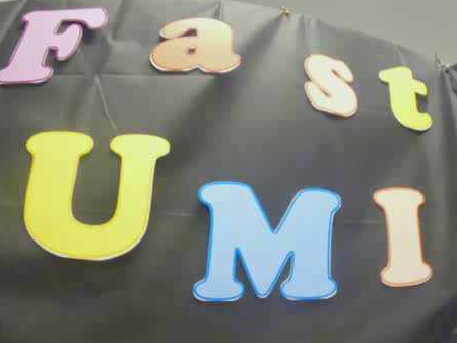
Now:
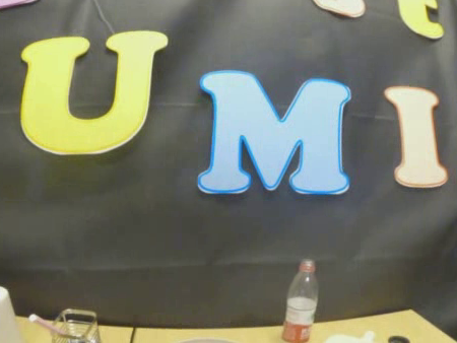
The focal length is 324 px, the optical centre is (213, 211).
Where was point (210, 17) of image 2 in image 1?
[211, 119]
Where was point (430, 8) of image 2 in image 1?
[419, 96]
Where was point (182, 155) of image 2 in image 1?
[179, 263]
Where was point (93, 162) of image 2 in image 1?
[95, 265]
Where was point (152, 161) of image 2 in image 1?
[151, 267]
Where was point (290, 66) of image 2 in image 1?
[285, 171]
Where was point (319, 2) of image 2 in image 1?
[314, 102]
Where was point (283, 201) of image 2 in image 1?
[274, 308]
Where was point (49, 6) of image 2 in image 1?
[55, 90]
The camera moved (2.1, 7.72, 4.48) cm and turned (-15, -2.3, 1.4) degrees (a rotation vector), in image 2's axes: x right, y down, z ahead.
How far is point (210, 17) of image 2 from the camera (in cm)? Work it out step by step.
Match in image 1: (211, 119)
Lens distortion: too large to triangulate
Depth ≈ 62.0 cm
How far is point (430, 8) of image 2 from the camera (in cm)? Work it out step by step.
Match in image 1: (419, 96)
Lens distortion: too large to triangulate
Depth ≈ 64.3 cm
